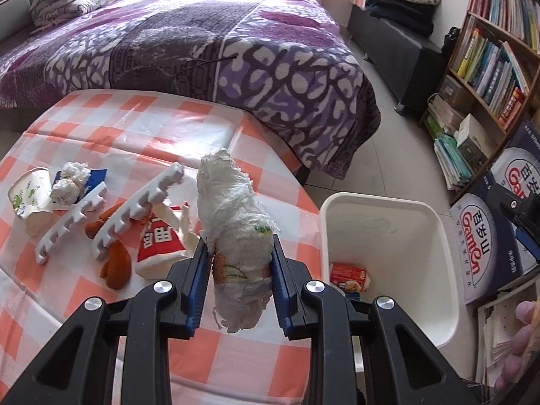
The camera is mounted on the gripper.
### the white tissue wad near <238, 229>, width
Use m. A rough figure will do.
That'd be about 0.03 m.

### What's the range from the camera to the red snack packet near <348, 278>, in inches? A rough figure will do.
17 in or so.

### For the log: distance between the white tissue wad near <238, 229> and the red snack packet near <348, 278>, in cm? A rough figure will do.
That's roughly 44 cm.

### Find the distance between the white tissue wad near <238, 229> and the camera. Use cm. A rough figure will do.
About 10 cm.

